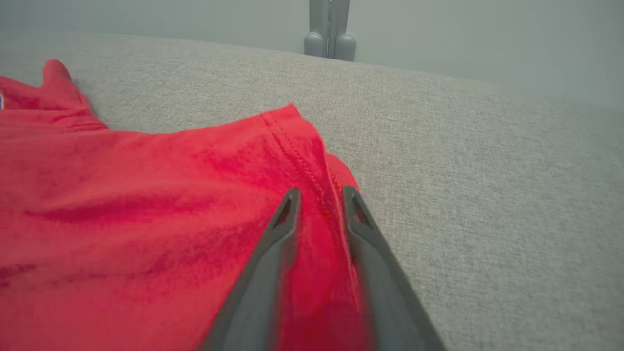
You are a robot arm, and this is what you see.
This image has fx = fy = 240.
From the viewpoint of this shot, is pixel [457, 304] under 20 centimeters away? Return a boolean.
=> True
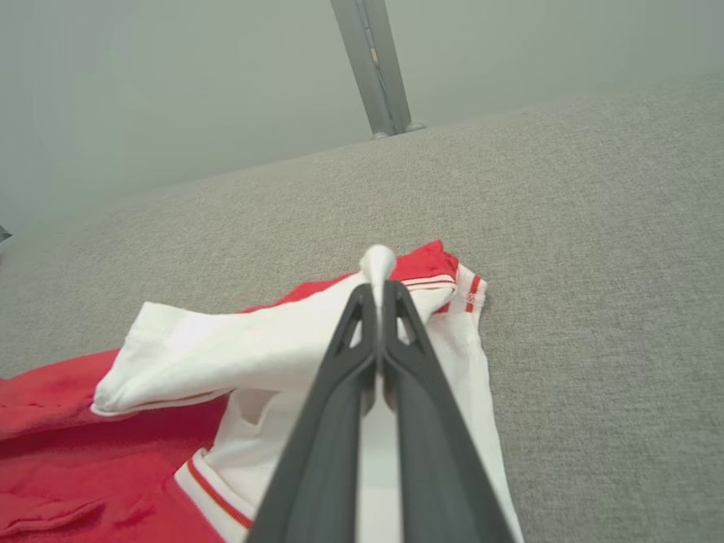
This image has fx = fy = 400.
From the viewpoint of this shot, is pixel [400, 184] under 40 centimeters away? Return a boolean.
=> True
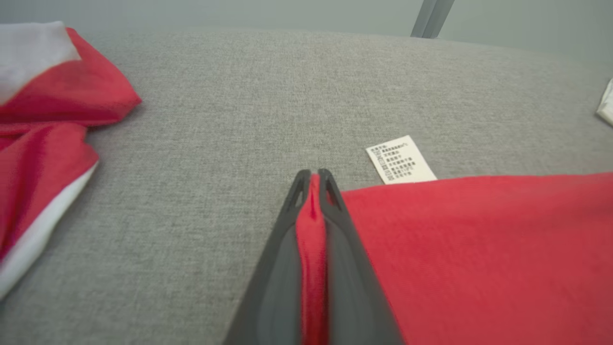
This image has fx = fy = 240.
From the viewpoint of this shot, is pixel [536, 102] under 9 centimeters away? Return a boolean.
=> False
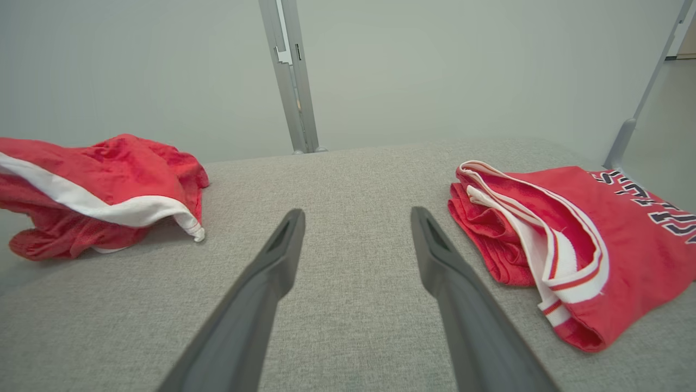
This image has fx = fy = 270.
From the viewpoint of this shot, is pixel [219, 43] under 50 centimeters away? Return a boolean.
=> False
